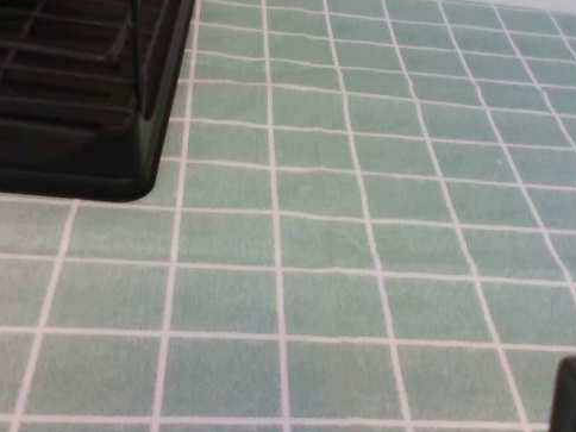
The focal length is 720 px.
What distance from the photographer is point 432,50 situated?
20.34 inches

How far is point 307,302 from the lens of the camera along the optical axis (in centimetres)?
32.5

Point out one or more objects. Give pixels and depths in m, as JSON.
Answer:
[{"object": "teal tiled table", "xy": [358, 224], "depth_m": 0.369}]

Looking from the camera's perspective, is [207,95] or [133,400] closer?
[133,400]

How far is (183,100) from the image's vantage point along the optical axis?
42.7cm

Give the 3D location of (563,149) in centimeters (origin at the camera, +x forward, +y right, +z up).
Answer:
(44.7, 17.3, 4.2)

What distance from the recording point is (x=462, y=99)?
47.2 cm

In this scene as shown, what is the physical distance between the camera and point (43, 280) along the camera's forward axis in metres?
0.32

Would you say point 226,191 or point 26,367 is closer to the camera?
point 26,367

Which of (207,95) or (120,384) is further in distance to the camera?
(207,95)

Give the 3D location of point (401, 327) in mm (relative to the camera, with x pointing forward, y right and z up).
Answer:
(323, 51, -50)

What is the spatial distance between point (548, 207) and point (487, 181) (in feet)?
0.12

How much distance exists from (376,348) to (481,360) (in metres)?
0.05

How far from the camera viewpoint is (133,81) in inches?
13.65

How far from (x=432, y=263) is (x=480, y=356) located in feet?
0.18

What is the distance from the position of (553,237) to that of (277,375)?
179mm

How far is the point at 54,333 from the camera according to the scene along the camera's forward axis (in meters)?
0.30

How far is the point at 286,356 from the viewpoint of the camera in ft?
0.99
